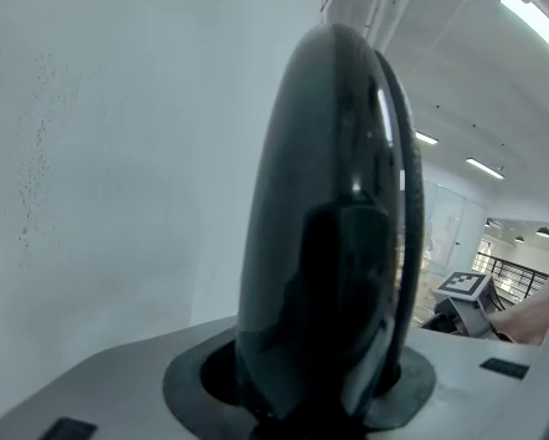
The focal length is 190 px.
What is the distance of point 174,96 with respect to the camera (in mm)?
254

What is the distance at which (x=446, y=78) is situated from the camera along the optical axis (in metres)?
1.837

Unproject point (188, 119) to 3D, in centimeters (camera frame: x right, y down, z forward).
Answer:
(-15.8, -18.0, 30.5)

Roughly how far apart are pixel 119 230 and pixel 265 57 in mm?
588

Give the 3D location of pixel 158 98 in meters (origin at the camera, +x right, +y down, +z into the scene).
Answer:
(-0.174, -0.176, 0.228)

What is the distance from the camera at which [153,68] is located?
0.652 feet

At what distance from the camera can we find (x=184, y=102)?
0.918 feet

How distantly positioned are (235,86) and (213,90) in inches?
3.74

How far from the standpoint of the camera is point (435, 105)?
2516 mm

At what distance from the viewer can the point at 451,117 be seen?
8.374ft

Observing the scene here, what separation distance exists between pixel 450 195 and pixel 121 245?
5443 mm

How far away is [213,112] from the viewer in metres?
0.364

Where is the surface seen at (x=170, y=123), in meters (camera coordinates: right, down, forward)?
(-0.172, -0.156, 0.272)

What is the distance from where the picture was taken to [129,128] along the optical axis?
0.675 feet

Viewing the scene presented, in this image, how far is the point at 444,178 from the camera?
11.338ft
